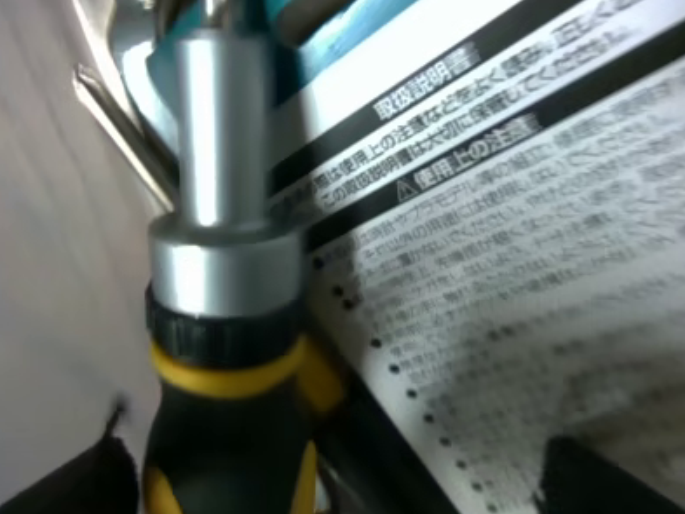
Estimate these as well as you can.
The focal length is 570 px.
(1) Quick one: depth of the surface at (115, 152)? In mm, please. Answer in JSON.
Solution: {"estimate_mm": 122}
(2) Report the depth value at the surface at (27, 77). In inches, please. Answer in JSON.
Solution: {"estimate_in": 4.7}
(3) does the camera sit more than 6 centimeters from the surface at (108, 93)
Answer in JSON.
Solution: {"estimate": true}
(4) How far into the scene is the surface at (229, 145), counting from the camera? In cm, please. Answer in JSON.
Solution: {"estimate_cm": 8.1}
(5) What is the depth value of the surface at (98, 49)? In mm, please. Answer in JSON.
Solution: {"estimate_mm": 114}
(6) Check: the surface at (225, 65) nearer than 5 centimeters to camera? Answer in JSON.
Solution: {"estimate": false}
